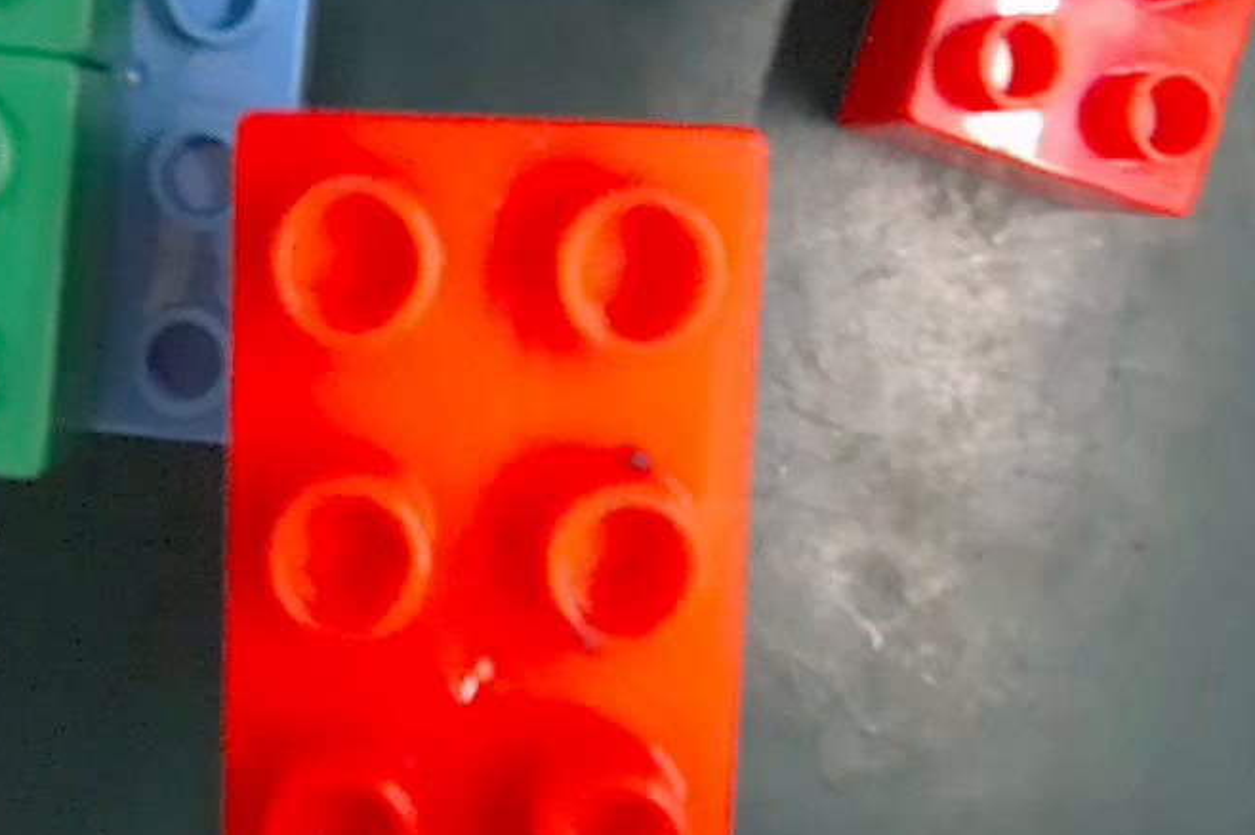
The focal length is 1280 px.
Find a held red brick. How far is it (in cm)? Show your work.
Position in the image: (489, 576)
Endpoints: (225, 651), (740, 666)
Apparent size = sqrt((740 - 225)**2 + (666 - 651)**2) = 515 px
True size ~ 3.1 cm
Depth = focal length * true size / apparent size = 1280 * 3.1 / 515 = 7.7 cm
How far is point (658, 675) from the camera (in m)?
0.077
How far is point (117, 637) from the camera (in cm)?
13.9
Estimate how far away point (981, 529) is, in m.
0.148
